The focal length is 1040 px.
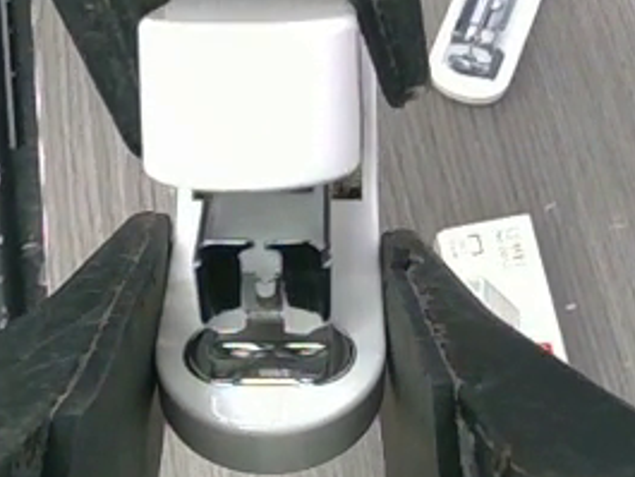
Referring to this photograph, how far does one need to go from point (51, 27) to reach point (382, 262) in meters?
0.295

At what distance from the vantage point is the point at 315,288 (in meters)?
0.124

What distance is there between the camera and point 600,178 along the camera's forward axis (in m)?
0.356

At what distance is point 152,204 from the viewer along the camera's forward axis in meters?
0.367

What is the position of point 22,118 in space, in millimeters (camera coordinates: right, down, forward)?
(-110, -45, 382)

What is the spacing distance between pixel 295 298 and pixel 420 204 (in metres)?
0.238

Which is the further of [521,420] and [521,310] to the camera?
[521,310]

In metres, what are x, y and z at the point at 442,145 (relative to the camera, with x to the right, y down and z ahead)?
(0.043, -0.033, 0.364)

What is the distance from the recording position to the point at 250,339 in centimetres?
12.0

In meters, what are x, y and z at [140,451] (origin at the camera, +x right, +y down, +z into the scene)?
(-0.020, 0.024, 0.120)

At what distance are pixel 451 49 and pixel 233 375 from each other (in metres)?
0.264

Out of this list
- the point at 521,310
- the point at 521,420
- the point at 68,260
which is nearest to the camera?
the point at 521,420

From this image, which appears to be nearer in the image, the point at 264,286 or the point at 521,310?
the point at 264,286

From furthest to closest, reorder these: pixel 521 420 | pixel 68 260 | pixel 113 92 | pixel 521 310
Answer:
pixel 68 260, pixel 521 310, pixel 113 92, pixel 521 420

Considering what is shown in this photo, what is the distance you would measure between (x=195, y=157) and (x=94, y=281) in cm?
2.2

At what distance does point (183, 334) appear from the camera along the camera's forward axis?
4.82 inches

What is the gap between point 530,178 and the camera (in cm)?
35.8

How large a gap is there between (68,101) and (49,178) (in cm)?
3.1

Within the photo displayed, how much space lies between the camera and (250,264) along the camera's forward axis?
0.125 metres

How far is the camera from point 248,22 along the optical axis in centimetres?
10.1

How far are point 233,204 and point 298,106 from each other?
32mm

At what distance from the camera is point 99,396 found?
9.3 cm
